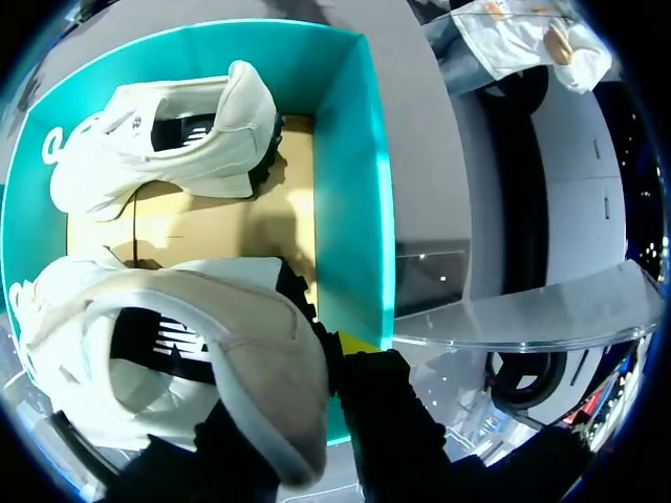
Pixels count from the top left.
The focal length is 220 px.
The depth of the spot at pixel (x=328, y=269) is 201 mm.
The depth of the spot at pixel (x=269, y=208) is 225 mm.
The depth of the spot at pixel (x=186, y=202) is 197 mm.
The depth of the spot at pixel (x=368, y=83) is 109 mm.
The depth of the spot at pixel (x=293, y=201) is 232 mm.
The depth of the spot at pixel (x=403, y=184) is 281 mm.
